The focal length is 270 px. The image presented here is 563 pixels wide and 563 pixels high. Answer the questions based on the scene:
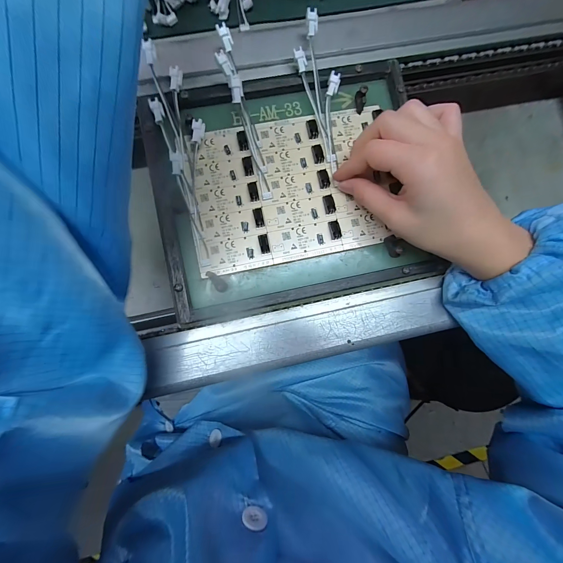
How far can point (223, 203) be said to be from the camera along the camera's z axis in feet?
0.794

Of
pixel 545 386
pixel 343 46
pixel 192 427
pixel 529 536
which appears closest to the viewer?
pixel 529 536

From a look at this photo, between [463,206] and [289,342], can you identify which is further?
[289,342]

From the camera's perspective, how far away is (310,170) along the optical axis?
9.77 inches

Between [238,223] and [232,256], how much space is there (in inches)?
1.20

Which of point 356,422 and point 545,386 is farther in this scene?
point 356,422

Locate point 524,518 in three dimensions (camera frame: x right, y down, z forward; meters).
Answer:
(0.180, 0.175, 0.197)

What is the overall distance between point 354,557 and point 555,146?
21.78 inches

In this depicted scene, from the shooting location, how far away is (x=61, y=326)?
5.36 inches

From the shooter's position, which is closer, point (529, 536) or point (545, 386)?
point (529, 536)

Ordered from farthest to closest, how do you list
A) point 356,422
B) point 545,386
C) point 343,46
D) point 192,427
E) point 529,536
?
point 356,422 → point 192,427 → point 343,46 → point 545,386 → point 529,536

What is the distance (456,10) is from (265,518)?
499 millimetres

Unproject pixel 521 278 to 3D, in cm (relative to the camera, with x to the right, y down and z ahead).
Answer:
(16.4, -0.2, 18.2)

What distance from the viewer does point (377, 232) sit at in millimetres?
249

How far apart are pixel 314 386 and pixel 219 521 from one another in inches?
10.57

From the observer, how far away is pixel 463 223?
190 mm

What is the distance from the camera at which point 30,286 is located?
11.4cm

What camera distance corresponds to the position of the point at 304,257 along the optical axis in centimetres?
24.4

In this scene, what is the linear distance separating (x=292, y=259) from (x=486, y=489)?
0.246m

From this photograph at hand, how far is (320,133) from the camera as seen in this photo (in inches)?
9.75

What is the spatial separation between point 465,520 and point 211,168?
0.349m

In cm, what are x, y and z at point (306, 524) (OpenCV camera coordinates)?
(2.0, 19.9, 21.8)

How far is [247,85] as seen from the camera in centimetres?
24.0
